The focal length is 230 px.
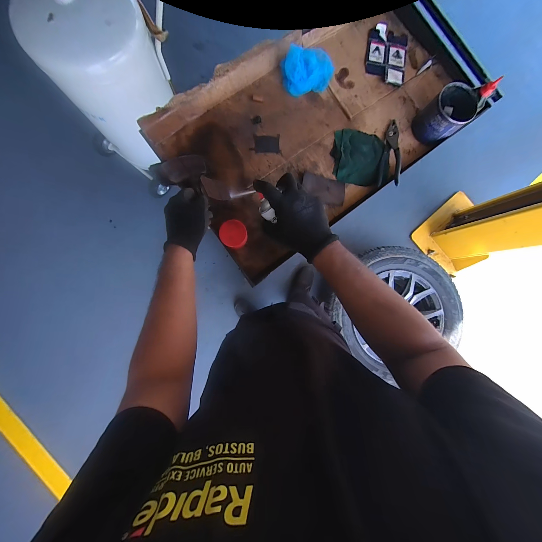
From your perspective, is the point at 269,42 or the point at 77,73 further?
the point at 77,73

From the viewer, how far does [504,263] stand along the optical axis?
1064mm

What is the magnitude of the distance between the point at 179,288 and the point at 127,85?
88.6cm

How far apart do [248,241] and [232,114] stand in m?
0.342

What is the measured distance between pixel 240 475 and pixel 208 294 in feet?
4.067

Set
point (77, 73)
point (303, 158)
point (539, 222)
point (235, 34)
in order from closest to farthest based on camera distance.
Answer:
point (303, 158)
point (77, 73)
point (539, 222)
point (235, 34)

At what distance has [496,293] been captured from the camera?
1.076 m

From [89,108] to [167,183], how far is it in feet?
2.312

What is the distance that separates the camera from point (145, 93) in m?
0.899

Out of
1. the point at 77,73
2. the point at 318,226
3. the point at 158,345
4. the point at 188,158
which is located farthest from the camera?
the point at 77,73

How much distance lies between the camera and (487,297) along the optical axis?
3.729 feet

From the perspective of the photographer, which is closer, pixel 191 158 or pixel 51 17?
pixel 191 158

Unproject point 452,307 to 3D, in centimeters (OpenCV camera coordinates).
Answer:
(94.6, 19.2, 120.5)

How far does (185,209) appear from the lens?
1.362 ft

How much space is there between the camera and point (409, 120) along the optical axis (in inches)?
25.42

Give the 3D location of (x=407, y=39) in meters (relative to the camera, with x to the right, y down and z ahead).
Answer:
(0.388, -0.660, 0.660)

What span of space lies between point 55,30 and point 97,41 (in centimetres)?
10.2

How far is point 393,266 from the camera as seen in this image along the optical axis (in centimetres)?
122.3

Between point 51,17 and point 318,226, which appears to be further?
point 51,17

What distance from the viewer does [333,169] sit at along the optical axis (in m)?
0.622

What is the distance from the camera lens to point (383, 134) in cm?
63.5

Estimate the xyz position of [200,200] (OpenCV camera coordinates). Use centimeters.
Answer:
(-13.0, -13.0, 42.9)

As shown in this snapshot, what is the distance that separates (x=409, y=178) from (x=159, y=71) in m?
1.421
